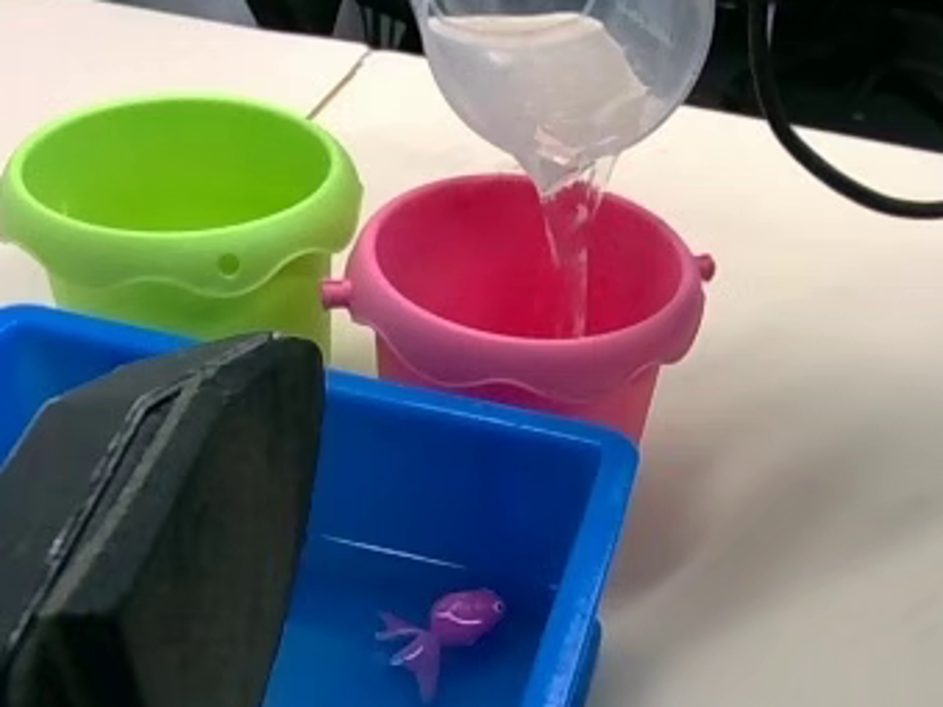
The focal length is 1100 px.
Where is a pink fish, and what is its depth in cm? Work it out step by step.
Pixel: (465, 613)
Edge pixels: (397, 666), (463, 590)
Apparent span = sqrt((463 - 397)**2 + (666 - 590)**2) = 101 px
Physical span ~ 2.6 cm
Depth = focal length * physical span / apparent span = 1100 * 2.6 / 101 = 28.3 cm
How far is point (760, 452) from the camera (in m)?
0.405
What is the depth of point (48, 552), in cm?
5.9
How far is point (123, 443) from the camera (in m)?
0.066
